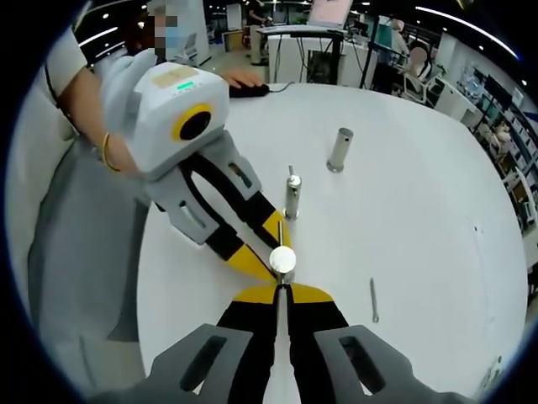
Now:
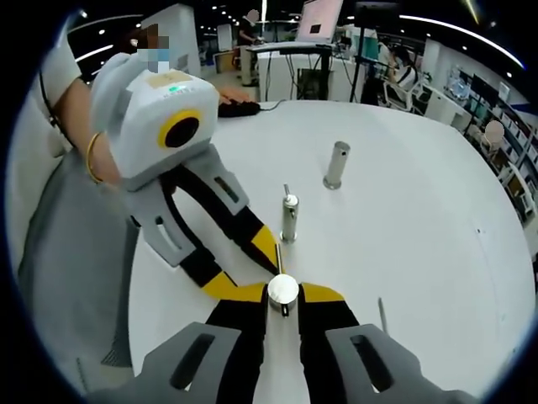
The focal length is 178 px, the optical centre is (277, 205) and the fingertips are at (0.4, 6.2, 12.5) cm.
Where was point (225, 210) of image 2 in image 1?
[238, 195]
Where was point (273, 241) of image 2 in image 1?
[277, 219]
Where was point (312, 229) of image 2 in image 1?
[313, 208]
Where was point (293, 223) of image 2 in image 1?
[296, 201]
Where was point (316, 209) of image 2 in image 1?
[318, 190]
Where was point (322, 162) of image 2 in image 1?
[326, 145]
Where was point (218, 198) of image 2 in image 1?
[232, 183]
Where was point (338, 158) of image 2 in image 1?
[341, 144]
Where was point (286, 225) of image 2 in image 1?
[289, 203]
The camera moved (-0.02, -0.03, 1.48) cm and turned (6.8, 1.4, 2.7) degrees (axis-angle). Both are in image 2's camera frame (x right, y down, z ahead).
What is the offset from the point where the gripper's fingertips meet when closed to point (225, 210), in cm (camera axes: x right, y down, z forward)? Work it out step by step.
In image 1: (238, 195)
Lens distortion: small
With the camera's turn undone = (238, 195) rotated by (-6.8, -1.4, -2.7) degrees = (233, 218)
Shift in x = 233 - 225 = 8 px, too small to triangulate
Depth by eye ≈ 13.4 cm
Right of the camera = (x - centre x) × depth / focal length = (225 - 277) × 13.4 / 178 = -3.9 cm
Down from the camera = (y - centre y) × depth / focal length = (210 - 205) × 13.4 / 178 = 0.4 cm
From the fingertips = (right, down, depth) - fingertips = (-3.9, 0.4, 13.4) - (0.4, 6.2, 12.5) = (-4.3, -5.8, 0.9) cm
Between the fingers? no
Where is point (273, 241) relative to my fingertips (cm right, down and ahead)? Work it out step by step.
In image 1: (277, 219)
Lens distortion: small
With the camera's turn undone = (277, 219) rotated by (-6.8, -1.4, -2.7) degrees = (274, 241)
Shift in x = 274 - 273 = 1 px, too small to triangulate
Depth by eye ≈ 14.6 cm
Right of the camera = (x - centre x) × depth / focal length = (273 - 277) × 14.6 / 178 = -0.3 cm
Down from the camera = (y - centre y) × depth / focal length = (241 - 205) × 14.6 / 178 = 3.0 cm
From the fingertips = (right, down, depth) - fingertips = (-0.3, 3.0, 14.6) - (0.4, 6.2, 12.5) = (-0.7, -3.2, 2.1) cm
Between the fingers? no
